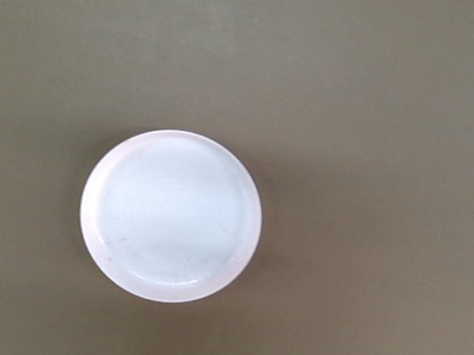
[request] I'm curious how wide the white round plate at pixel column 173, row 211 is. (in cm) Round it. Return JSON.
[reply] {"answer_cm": 19}
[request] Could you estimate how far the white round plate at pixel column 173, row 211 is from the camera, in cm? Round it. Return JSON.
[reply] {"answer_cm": 48}
